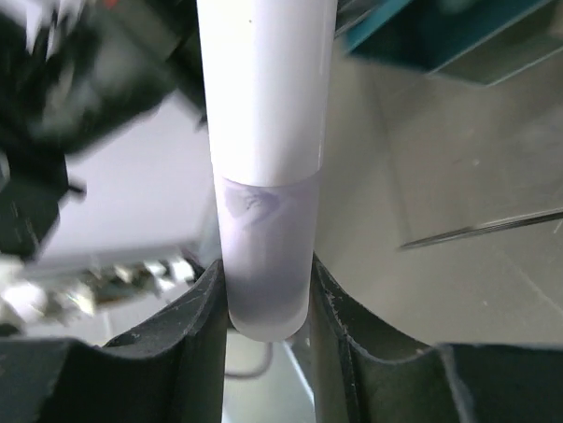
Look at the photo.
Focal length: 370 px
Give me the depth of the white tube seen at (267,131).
Roughly 9.1 centimetres from the viewpoint.
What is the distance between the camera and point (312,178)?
Maybe 10.5 centimetres.
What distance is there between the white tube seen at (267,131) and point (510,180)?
Close to 27.1 centimetres.
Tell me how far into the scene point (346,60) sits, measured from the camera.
Estimated at 42.7 centimetres.
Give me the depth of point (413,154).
About 36.2 centimetres from the camera.
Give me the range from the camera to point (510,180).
Approximately 28.9 centimetres.
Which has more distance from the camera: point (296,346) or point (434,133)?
Point (296,346) sits farther back.
